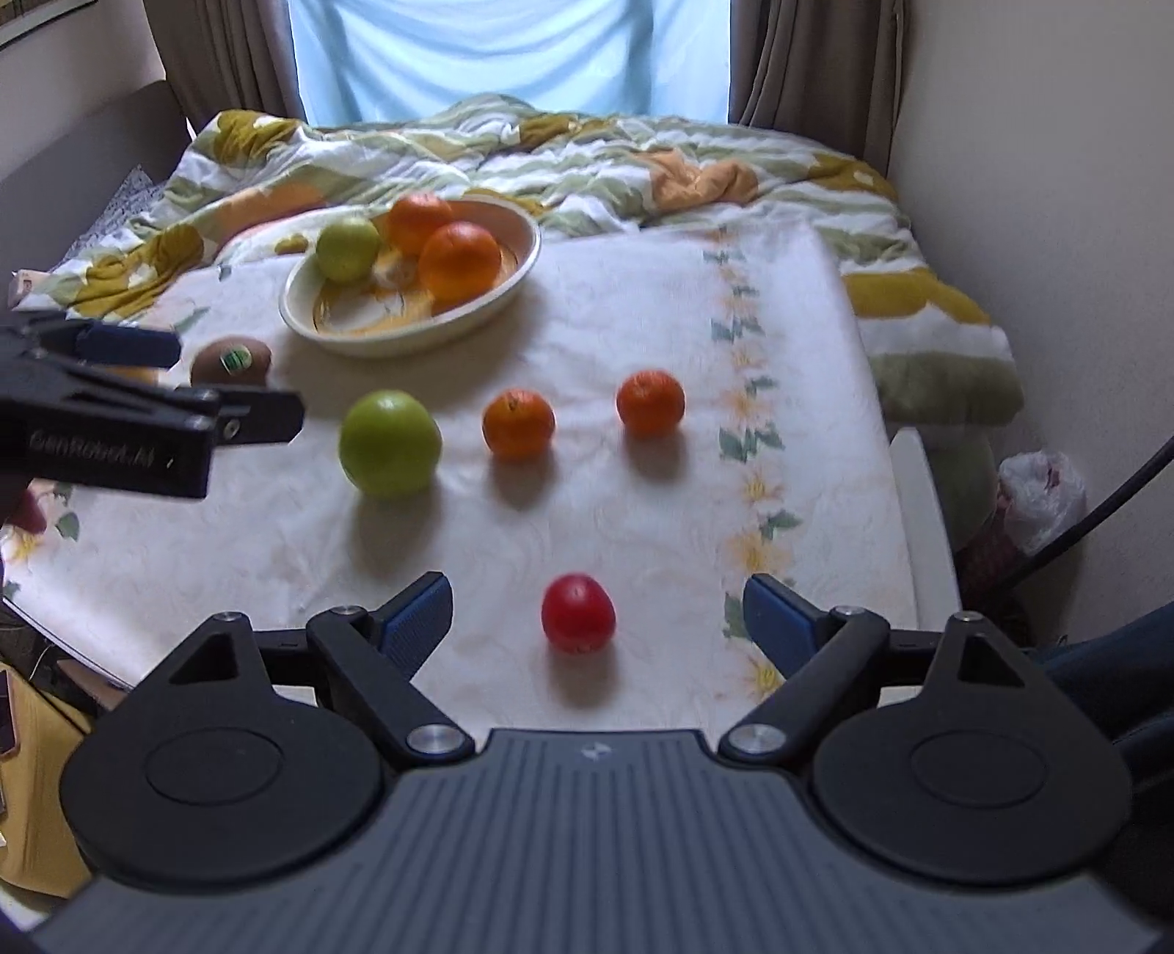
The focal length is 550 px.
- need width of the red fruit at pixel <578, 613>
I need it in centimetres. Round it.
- around 3 centimetres
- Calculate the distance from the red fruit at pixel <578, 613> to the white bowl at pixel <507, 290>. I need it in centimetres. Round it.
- around 21 centimetres
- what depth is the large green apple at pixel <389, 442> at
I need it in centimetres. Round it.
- around 24 centimetres
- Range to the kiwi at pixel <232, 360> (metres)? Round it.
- around 0.30 metres
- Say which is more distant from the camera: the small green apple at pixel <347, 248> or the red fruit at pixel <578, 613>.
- the small green apple
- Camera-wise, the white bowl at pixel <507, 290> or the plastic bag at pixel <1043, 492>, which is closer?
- the white bowl
